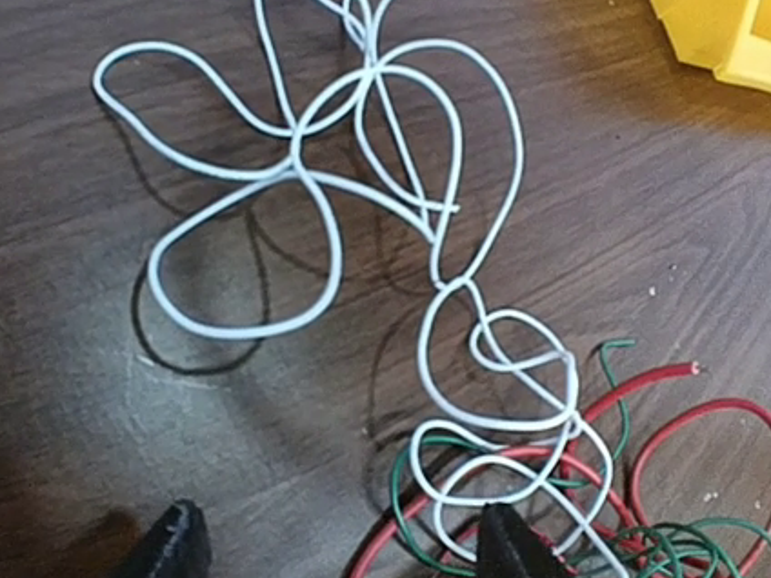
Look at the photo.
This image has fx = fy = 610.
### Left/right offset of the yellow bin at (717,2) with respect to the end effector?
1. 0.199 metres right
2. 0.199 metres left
1. 0.199 metres right

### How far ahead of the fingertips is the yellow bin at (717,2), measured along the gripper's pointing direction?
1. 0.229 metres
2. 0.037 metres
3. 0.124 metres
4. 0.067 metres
1. 0.229 metres

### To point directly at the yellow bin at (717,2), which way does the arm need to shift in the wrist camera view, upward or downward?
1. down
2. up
2. up

